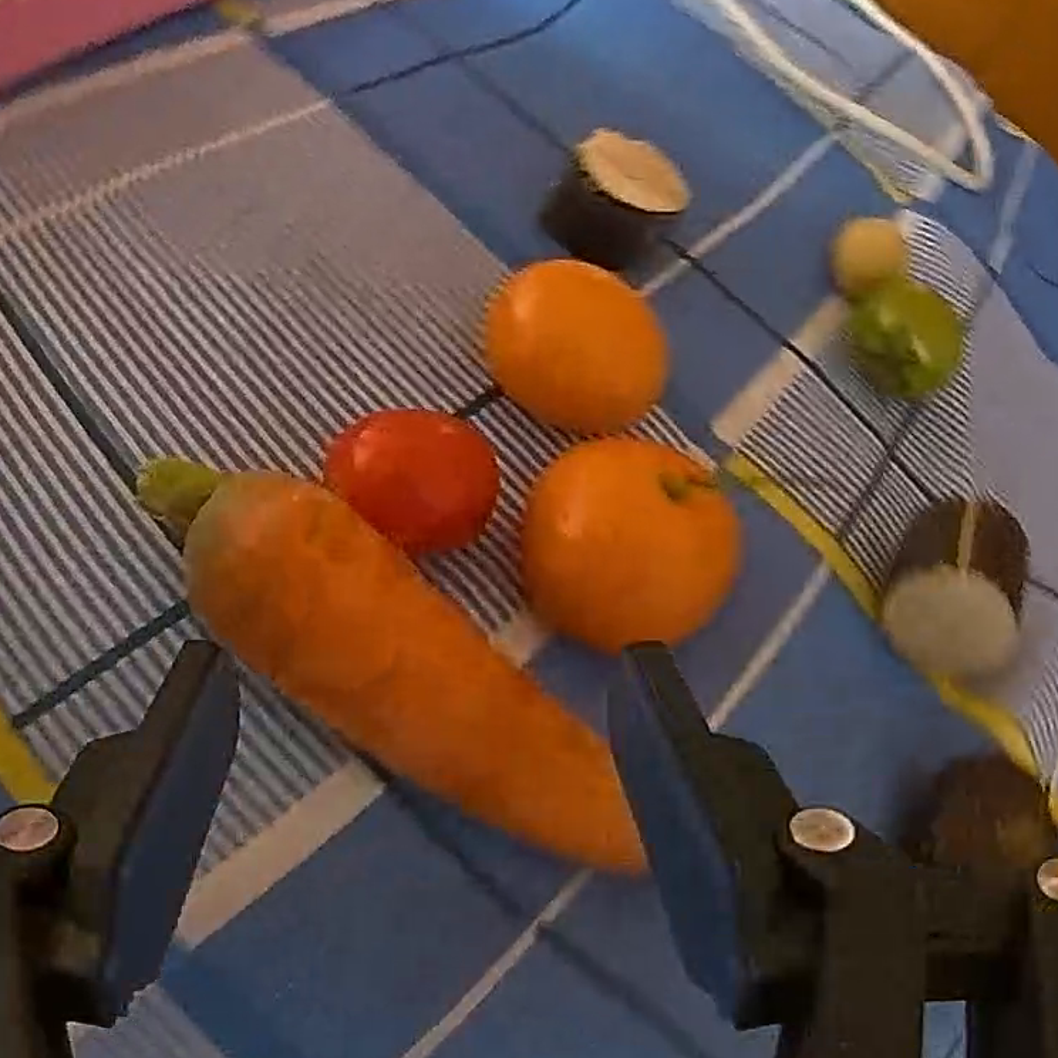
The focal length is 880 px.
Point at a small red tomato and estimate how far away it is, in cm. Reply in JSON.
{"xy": [420, 475], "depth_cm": 14.4}
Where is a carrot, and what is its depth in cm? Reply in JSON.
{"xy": [293, 585], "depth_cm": 12.1}
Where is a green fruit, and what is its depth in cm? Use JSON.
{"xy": [902, 327], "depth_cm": 20.6}
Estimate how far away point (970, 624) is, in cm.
15.7
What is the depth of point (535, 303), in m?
0.170
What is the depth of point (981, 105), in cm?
33.1
